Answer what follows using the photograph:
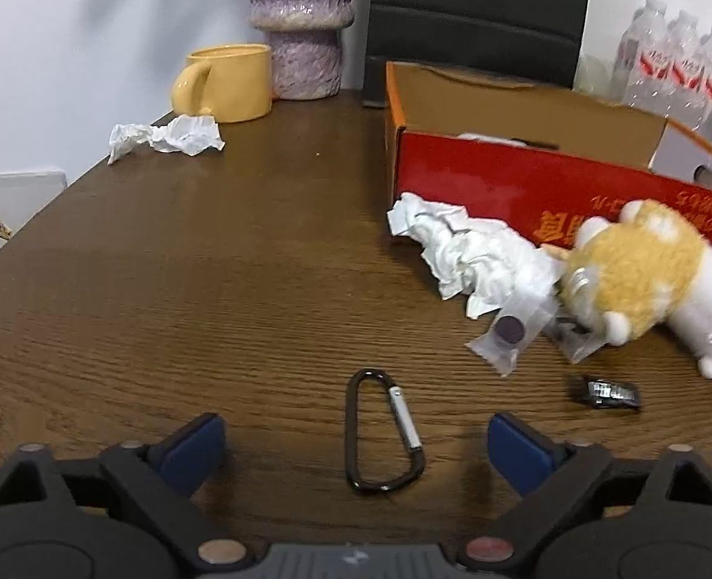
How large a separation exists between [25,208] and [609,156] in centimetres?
104.1

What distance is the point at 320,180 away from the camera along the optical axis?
1.115ft

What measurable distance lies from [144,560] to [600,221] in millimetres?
221

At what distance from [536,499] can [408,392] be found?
4.37 inches

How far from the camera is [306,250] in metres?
0.260

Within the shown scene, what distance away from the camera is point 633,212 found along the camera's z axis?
0.213 metres

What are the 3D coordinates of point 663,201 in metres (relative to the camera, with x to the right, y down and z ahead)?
(0.190, -0.056, 0.233)

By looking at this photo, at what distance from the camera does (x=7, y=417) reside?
15.1 centimetres

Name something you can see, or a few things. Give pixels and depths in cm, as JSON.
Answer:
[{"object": "purple vase", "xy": [298, 6], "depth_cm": 44.8}, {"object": "yellow mug", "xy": [228, 79], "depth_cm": 42.3}, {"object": "black carabiner", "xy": [382, 434], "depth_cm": 16.5}]

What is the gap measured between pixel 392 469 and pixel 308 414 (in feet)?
0.128

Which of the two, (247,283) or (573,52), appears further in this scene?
(573,52)

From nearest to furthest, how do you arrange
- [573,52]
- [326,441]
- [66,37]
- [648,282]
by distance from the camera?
[326,441] < [648,282] < [573,52] < [66,37]

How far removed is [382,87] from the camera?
501 millimetres

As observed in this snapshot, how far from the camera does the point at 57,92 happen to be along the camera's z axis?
63.8 cm

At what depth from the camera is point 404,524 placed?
13.5cm

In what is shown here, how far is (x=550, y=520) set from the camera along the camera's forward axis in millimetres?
64

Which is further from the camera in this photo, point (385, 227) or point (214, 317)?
point (385, 227)

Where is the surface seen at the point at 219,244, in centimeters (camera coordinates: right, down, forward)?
(-8.1, -2.7, 26.2)
